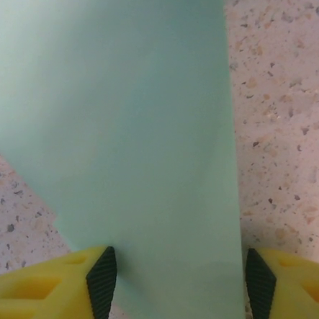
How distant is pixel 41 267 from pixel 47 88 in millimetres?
74

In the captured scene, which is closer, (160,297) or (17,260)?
(160,297)

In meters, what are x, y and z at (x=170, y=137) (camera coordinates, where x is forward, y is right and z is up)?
(0.102, 0.004, 0.008)

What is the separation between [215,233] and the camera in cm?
9.6

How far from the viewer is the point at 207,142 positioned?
0.10 m

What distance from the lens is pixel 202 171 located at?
0.323 ft

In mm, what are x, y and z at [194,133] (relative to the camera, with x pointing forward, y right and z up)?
(100, 12, 9)

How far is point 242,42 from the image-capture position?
0.10m

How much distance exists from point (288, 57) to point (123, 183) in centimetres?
7.4

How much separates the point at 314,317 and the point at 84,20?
0.400 feet

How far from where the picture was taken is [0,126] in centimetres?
12.6

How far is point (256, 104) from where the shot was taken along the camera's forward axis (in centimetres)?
9.5

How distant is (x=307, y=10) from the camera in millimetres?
92

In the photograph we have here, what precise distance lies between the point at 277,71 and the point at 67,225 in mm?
98

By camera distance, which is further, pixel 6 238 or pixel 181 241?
pixel 6 238

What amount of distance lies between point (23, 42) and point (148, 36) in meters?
0.06

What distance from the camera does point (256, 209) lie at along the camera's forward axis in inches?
3.69

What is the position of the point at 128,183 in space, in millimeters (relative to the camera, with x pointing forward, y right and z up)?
(106, -11, -9)

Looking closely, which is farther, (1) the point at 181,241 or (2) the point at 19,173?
(2) the point at 19,173

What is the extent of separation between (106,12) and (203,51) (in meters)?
0.04

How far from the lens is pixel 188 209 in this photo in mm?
99
